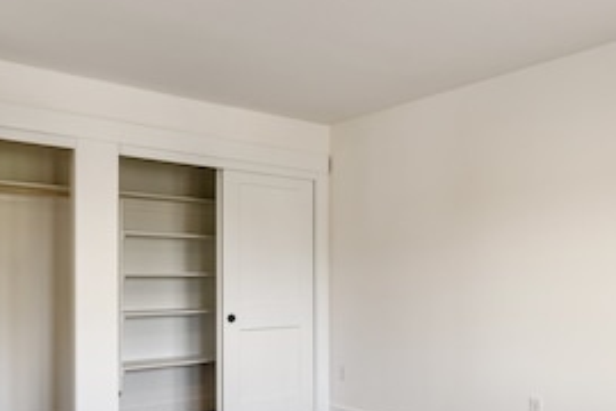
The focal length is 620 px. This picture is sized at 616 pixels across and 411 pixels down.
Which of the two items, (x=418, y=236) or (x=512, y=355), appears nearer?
(x=512, y=355)

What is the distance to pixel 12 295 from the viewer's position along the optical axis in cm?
510

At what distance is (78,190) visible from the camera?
438 centimetres

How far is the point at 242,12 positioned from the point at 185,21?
33cm

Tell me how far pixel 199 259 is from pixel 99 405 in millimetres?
1700

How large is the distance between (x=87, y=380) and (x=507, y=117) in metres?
3.13

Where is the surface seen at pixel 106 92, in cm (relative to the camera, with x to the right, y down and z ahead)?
(-123, -71, 455)

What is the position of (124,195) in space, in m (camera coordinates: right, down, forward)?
(-1.30, -0.05, 5.16)

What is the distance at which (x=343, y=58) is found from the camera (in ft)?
12.4

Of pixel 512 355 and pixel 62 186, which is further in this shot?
pixel 62 186

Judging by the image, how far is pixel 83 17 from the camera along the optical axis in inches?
136

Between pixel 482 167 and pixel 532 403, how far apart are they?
5.00ft

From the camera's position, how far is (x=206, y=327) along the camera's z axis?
18.8 ft

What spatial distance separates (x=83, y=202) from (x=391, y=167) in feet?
6.73

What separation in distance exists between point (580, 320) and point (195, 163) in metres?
2.96

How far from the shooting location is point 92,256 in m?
4.39

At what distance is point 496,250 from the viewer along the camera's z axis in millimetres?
3801

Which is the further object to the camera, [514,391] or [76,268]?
[76,268]

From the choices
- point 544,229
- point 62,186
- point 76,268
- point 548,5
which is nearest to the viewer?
point 548,5

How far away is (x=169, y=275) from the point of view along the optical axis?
17.7 feet

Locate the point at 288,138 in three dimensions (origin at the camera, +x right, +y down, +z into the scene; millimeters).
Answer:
(-98, -523, 5237)

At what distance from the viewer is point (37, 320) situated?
203 inches

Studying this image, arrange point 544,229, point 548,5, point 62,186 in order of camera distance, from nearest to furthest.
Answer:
point 548,5
point 544,229
point 62,186
